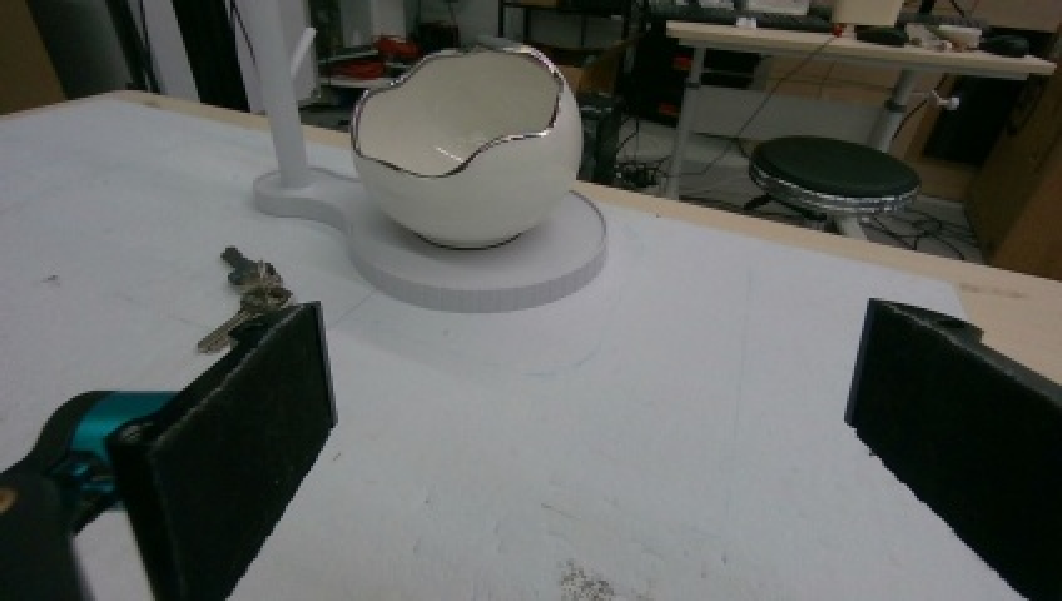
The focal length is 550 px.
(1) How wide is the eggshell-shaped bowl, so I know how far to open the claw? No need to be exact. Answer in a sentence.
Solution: The width across the eggshell-shaped bowl works out to 0.13 m.
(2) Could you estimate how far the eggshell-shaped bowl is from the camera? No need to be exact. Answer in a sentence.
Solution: From the lens, the eggshell-shaped bowl is about 0.36 m away.
